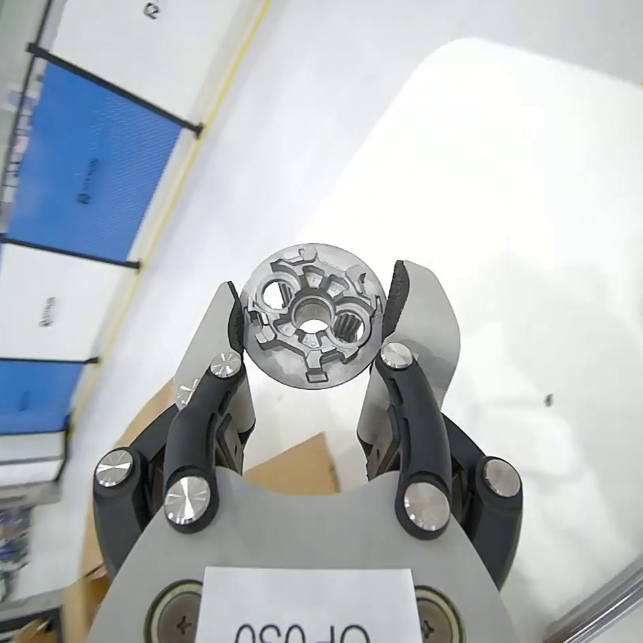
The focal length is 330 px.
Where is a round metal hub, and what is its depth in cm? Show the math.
Position in the image: (314, 304)
Edges: (312, 244), (312, 388)
Apparent size = 388 - 244 = 144 px
Physical size ≈ 5.2 cm
Depth = focal length · physical size / apparent size = 330 · 5.2 / 144 = 11.9 cm
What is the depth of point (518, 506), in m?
0.064
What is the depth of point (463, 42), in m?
0.321
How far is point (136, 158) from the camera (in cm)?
247.0
